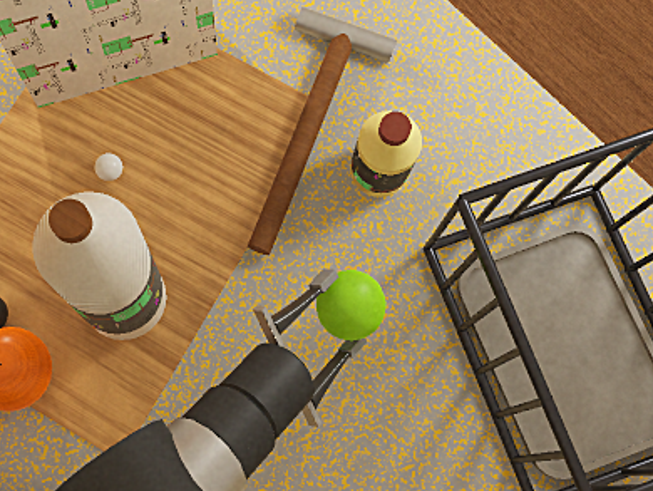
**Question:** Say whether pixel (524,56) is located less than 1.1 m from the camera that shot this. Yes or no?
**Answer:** No

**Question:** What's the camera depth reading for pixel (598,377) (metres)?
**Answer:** About 1.018 m

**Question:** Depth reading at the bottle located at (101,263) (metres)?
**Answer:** About 0.747 m

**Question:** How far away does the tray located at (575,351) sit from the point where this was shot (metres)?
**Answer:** About 1.023 m

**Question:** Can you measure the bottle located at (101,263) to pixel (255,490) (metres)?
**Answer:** About 0.334 m

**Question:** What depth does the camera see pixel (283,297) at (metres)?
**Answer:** About 1.018 m

